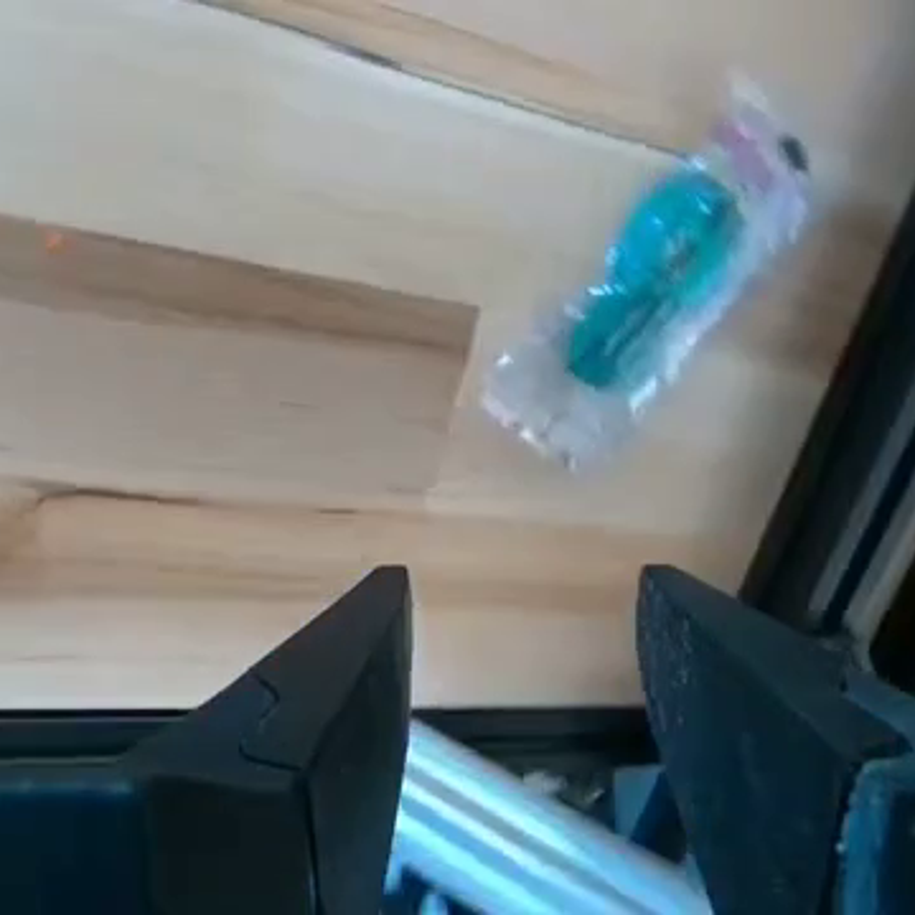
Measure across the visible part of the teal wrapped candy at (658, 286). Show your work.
Physical size ≈ 7.9 cm
Endpoints: (526, 444), (787, 132)
Size in the image = sqrt((787 - 526)^2 + (444 - 132)^2) = 407 px
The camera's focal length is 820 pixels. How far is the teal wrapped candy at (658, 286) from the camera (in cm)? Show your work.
Distance = focal length * physical size / size in the image = 820 * 7.9 / 407 = 15.9 cm
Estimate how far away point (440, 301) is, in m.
0.151
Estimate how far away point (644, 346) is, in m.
0.163
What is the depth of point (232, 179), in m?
0.131
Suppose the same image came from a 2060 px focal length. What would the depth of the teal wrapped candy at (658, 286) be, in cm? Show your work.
Distance = focal length * physical size / size in the image = 2060 * 7.9 / 407 = 40.0 cm
